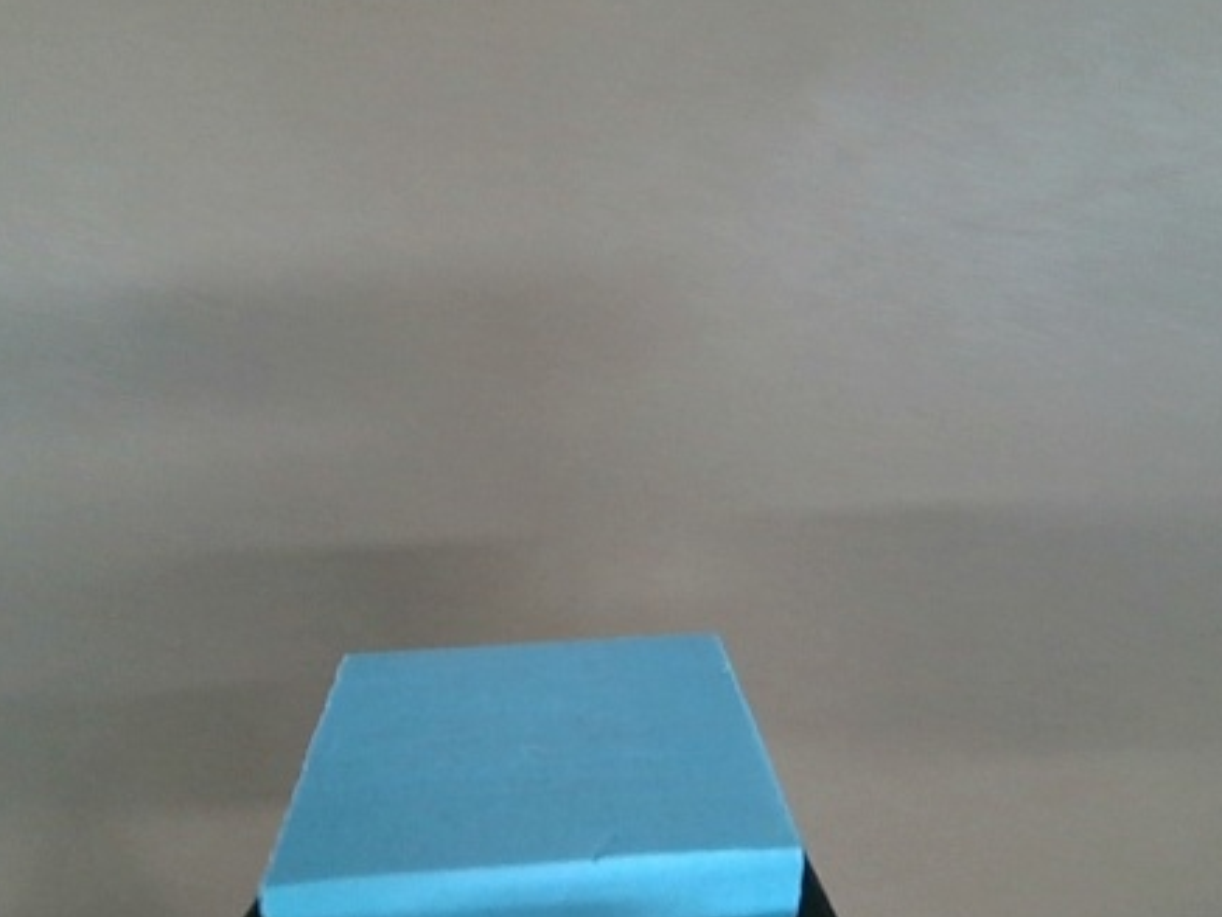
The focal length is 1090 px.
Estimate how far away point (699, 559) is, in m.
0.286
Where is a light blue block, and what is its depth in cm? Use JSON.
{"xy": [531, 898], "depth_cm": 11.9}
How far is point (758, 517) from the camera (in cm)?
28.4
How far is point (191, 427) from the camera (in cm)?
28.3
